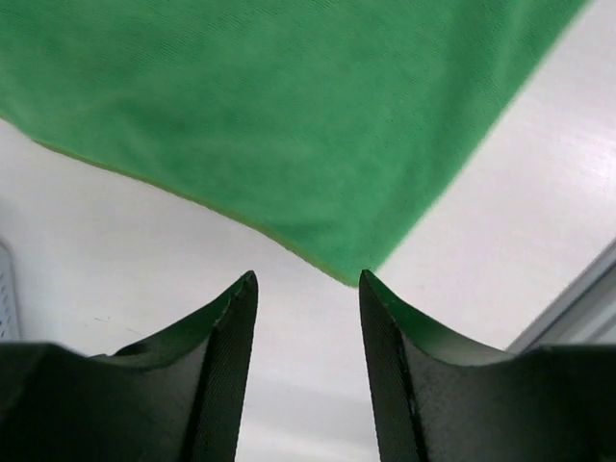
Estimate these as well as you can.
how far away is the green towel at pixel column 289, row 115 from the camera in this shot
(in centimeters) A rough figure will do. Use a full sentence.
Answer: The range from the camera to the green towel at pixel column 289, row 115 is 20 cm.
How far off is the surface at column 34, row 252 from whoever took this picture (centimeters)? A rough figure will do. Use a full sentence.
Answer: The surface at column 34, row 252 appears at a camera distance of 26 cm.
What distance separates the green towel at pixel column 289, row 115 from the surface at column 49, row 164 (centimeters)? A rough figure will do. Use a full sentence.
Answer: The Euclidean distance from the green towel at pixel column 289, row 115 to the surface at column 49, row 164 measures 15 cm.
